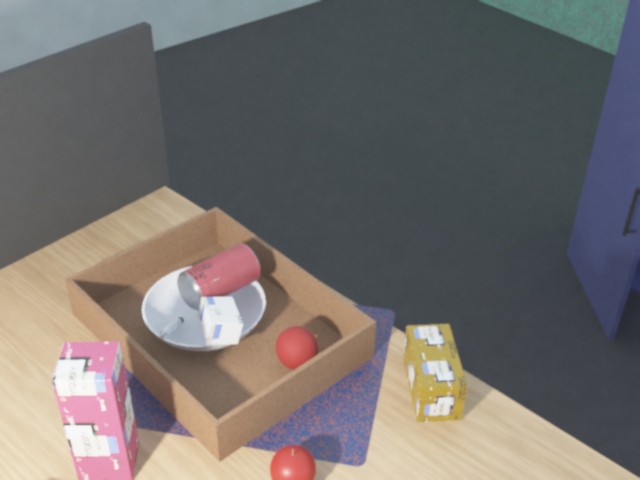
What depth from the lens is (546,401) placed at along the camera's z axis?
7.100 feet

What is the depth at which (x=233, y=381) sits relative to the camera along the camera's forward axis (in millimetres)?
1249

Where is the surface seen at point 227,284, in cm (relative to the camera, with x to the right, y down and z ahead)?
(-14.4, 6.9, 129.1)

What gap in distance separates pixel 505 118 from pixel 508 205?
0.618 meters

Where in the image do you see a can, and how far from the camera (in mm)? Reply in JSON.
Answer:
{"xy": [219, 275], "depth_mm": 1283}

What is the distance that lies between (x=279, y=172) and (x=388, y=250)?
0.582 m

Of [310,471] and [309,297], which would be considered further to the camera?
[309,297]

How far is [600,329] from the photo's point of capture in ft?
7.813

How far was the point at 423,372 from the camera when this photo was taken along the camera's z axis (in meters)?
1.173

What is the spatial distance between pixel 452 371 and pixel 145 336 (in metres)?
0.490

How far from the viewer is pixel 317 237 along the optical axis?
8.890ft

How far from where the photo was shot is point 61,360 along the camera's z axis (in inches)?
39.84

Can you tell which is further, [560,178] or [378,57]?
[378,57]

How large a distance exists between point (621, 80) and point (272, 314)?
1.333 meters

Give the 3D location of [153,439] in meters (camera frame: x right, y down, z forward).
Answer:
(-0.234, 0.280, 1.165)

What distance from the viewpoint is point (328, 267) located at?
2.588 m

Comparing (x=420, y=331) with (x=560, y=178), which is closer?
(x=420, y=331)

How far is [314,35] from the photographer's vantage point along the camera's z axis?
396.8 cm
